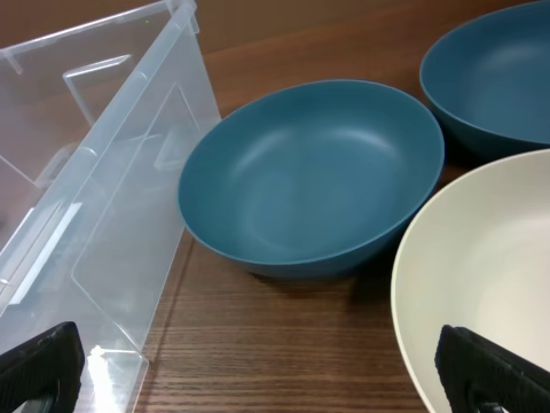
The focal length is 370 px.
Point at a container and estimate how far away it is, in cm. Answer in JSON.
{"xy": [55, 137], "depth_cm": 48.4}
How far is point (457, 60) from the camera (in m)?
0.345
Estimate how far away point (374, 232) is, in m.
0.273
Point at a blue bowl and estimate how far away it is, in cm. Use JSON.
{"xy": [309, 176], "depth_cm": 33.4}
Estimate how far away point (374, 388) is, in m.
0.204
